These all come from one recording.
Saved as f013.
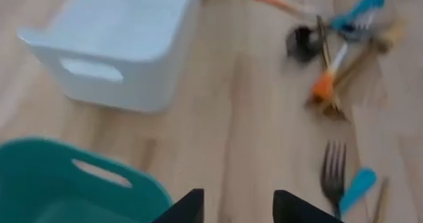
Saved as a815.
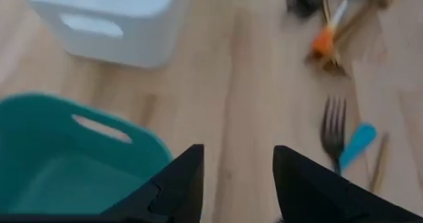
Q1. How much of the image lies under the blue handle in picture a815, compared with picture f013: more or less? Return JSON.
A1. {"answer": "more"}

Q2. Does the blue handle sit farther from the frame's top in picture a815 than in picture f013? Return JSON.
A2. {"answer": "no"}

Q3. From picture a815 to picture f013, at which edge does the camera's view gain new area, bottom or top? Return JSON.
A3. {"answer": "top"}

